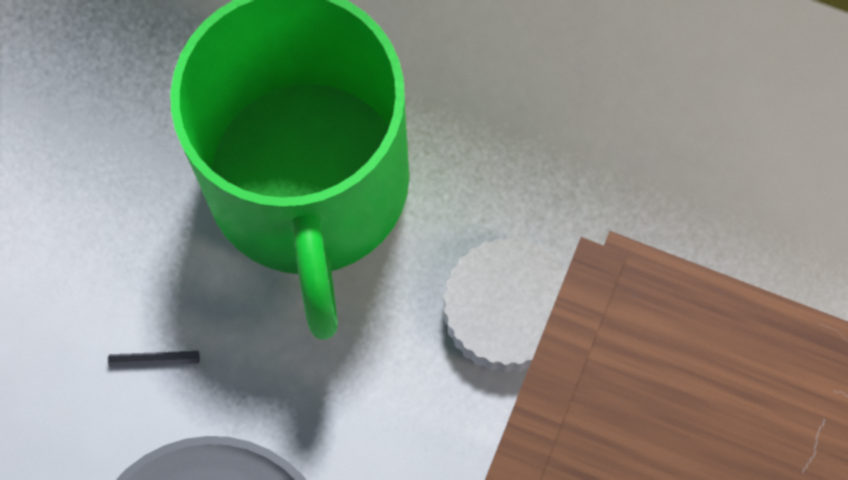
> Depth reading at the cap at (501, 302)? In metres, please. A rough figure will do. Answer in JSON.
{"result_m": 0.64}
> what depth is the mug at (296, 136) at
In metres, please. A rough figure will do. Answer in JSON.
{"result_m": 0.67}
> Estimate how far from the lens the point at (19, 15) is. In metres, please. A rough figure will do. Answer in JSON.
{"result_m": 0.69}
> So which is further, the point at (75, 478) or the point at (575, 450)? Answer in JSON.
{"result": "point at (75, 478)"}
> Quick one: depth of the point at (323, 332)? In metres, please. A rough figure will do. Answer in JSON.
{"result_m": 0.60}
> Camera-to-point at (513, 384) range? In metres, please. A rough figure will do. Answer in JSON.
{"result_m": 0.65}
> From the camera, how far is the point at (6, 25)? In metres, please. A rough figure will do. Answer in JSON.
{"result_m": 0.69}
